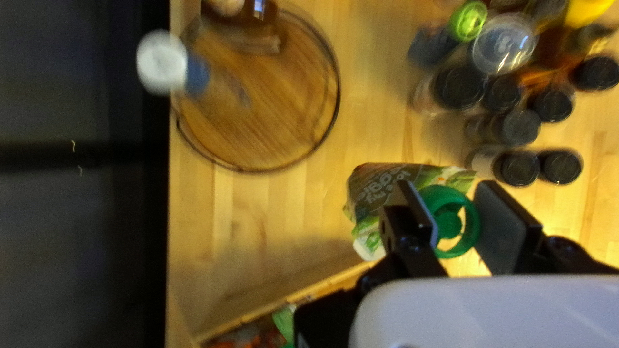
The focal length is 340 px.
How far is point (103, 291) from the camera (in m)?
0.623
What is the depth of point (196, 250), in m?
0.540
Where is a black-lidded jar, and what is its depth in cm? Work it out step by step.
Pixel: (559, 161)
Endpoints: (540, 167), (582, 167)
Size in the image = 582 - 540 = 42 px
Actual size ~ 4.5 cm
Distance from the camera = focal length * actual size / size in the image = 340 * 4.5 / 42 = 36.4 cm
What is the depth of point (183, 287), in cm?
54.9
